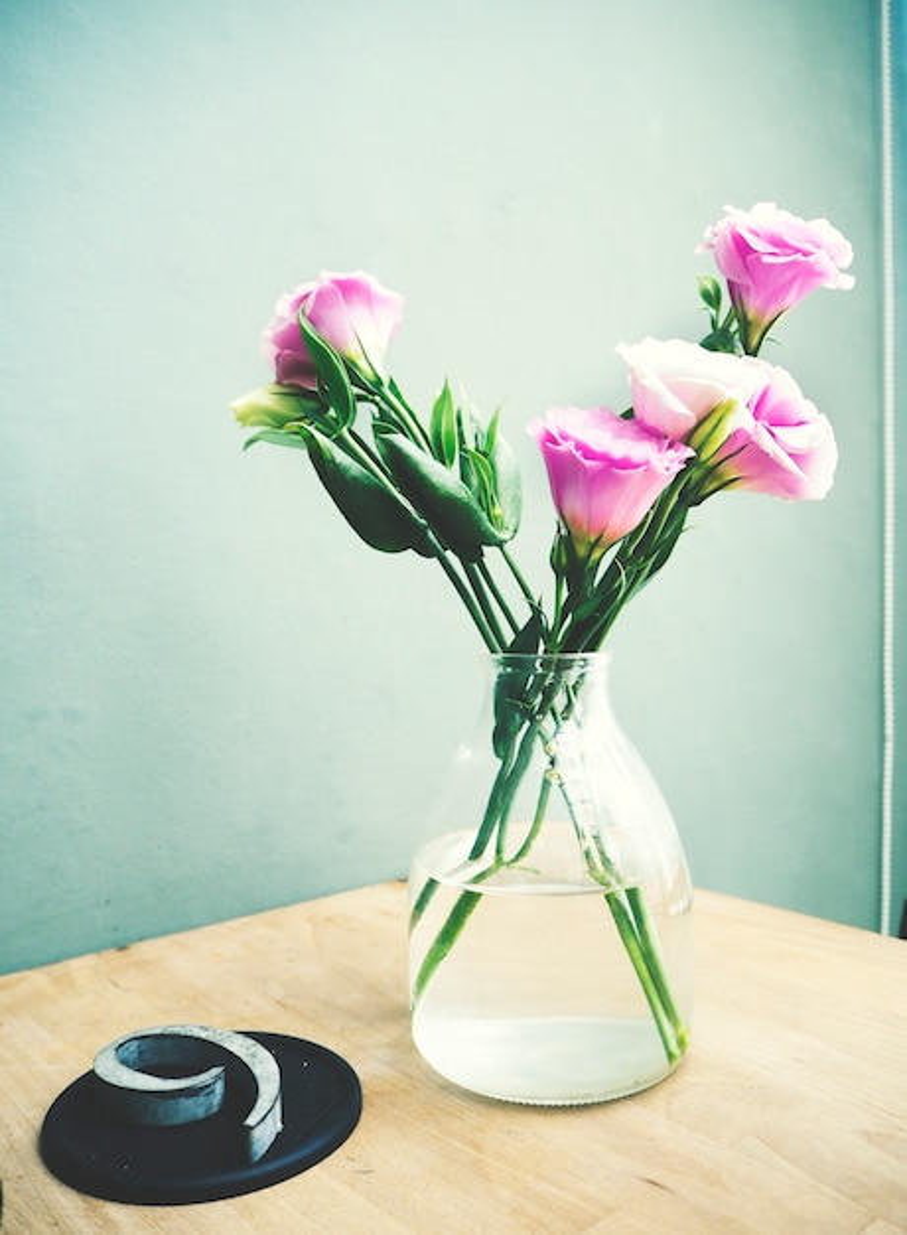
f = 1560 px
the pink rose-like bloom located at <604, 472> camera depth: 63 centimetres
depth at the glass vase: 67 centimetres
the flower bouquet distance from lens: 67 centimetres
